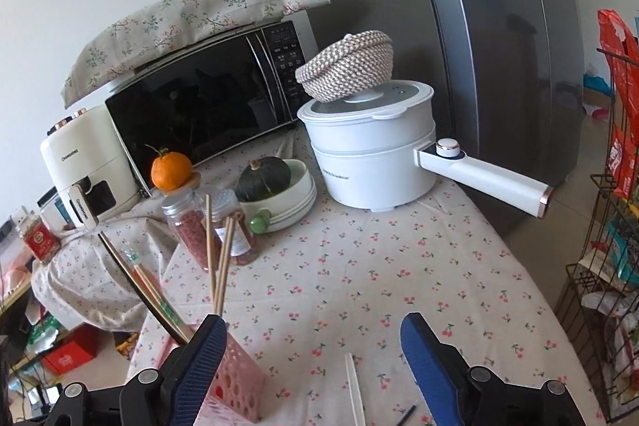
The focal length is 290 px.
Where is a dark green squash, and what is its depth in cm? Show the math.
Pixel: (265, 176)
Edge pixels: (236, 185), (290, 171)
Size in pixels = sqrt((290 - 236)^2 + (185 - 171)^2) = 56 px
True size ≈ 10.2 cm
Depth = focal length * true size / size in pixels = 290 * 10.2 / 56 = 52.8 cm
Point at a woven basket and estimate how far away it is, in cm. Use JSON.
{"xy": [355, 63], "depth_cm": 35.9}
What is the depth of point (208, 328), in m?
0.099
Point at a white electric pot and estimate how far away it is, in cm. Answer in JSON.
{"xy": [378, 151], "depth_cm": 39.7}
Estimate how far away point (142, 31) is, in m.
0.369
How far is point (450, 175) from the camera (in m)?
0.364
